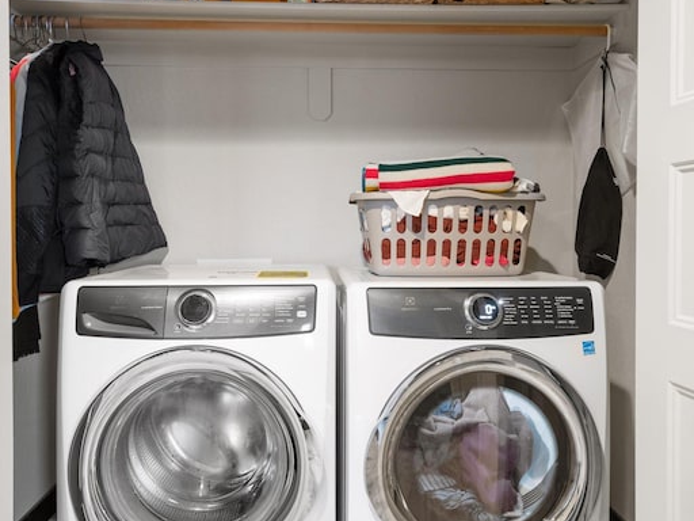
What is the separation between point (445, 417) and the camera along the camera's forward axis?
1665mm

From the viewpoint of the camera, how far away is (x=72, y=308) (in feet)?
5.42

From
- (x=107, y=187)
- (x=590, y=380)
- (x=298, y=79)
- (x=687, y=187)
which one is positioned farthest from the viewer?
(x=298, y=79)

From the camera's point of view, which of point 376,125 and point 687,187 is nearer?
point 687,187

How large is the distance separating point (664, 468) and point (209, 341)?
1.00 metres

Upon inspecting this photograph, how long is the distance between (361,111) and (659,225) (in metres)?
1.35

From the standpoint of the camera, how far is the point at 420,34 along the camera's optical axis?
2141 mm

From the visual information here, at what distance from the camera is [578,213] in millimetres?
2245

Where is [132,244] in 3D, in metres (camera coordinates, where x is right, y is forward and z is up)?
(-0.65, 2.10, 0.05)

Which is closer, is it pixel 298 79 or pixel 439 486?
pixel 439 486

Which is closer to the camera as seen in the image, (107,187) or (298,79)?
(107,187)

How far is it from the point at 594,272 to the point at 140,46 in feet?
5.50

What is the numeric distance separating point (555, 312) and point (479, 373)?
9.5 inches

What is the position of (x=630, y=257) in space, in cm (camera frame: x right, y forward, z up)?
(84, 204, 1)

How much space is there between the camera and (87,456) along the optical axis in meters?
1.58

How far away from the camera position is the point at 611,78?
2061 millimetres

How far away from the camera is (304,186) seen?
2.43 meters

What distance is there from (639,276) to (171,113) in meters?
1.67

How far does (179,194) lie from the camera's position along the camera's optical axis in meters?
2.41

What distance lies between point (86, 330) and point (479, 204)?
1.04 meters

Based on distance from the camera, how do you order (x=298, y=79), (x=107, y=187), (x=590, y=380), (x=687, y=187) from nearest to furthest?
(x=687, y=187), (x=590, y=380), (x=107, y=187), (x=298, y=79)

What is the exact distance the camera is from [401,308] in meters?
1.66

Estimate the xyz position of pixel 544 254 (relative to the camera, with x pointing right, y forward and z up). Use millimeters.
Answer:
(705, 2462, 22)
